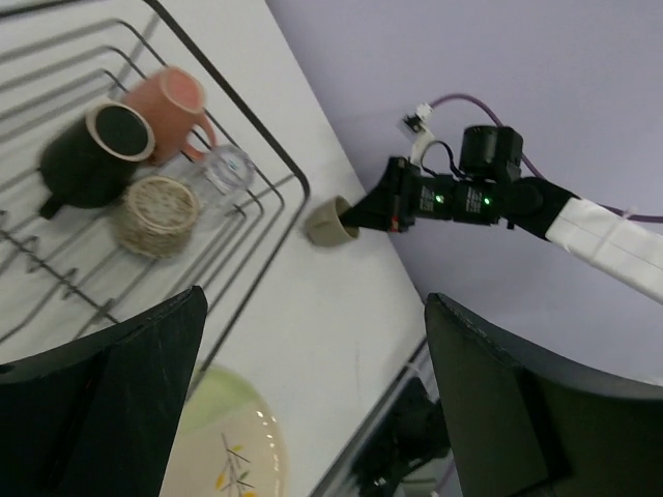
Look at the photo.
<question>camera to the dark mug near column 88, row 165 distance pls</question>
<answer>The dark mug near column 88, row 165 sits about 30.4 centimetres away.</answer>
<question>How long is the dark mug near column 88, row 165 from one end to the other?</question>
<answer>10.7 centimetres.</answer>
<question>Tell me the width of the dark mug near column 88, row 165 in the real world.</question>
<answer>About 6.3 centimetres.</answer>
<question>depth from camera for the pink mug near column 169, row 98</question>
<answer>34.6 centimetres.</answer>
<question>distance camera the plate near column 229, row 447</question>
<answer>38.9 centimetres from the camera.</answer>
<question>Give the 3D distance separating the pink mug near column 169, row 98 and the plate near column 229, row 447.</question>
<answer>~32.6 centimetres</answer>
